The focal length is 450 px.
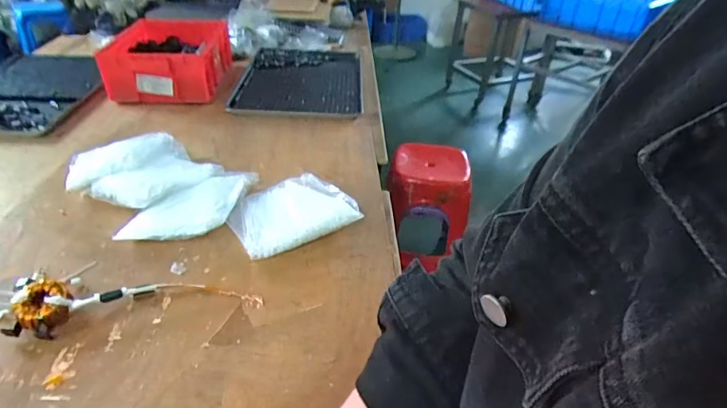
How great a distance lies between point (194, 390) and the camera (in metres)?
0.59

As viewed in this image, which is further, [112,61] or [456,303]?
[112,61]

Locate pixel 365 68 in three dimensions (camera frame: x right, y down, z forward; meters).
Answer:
(0.008, -0.520, 1.704)

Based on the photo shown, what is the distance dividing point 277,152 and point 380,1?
1.81m

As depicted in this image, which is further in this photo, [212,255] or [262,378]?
[212,255]

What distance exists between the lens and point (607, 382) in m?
0.14

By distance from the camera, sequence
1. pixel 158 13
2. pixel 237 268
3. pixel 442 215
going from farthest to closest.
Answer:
1. pixel 158 13
2. pixel 442 215
3. pixel 237 268

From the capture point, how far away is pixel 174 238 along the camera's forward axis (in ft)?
2.62

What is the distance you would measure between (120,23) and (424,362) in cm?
200.5

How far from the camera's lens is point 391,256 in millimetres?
824

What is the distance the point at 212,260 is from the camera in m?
0.79

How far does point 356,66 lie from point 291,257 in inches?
43.44

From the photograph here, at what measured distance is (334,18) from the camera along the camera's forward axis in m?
2.08

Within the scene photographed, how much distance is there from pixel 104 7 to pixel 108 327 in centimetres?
157.3

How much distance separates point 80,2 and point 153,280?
4.814 ft

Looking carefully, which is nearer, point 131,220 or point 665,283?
point 665,283

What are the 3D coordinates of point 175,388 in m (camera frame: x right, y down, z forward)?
(-0.248, 0.244, 0.590)

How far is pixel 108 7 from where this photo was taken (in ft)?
5.69

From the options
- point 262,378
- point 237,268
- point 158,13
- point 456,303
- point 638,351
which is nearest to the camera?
point 638,351

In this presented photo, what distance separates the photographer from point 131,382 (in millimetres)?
594

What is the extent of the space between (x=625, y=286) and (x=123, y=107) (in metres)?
1.36

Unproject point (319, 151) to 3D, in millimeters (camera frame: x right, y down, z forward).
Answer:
(-107, -126, 1078)

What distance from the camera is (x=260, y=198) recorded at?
0.93 meters
